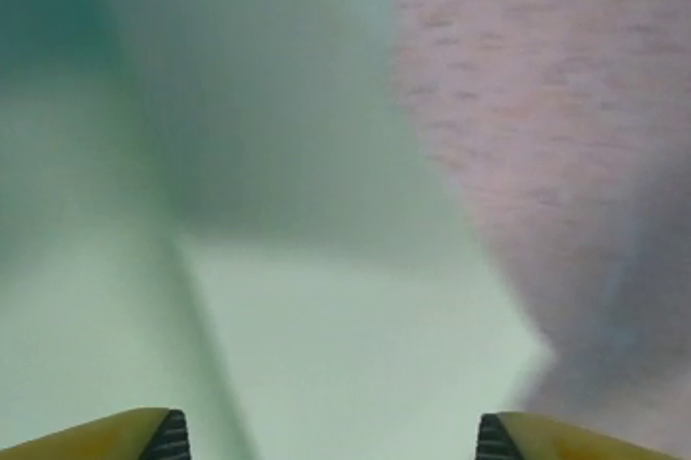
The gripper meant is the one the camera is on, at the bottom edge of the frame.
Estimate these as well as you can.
Input: Please estimate how far the mint-green paper @ (117, 173) lies ahead of the gripper tips along its pointing axis.
(A) 0.052 m (B) 0.023 m (C) 0.015 m (D) 0.035 m
Output: D
Input: How far to the side of the end effector does the mint-green paper @ (117, 173) lie?
(A) 0.033 m left (B) 0.033 m right
Output: A
Input: Up or down in the image to point at the mint-green paper @ (117, 173)?
(A) down (B) up
Output: B
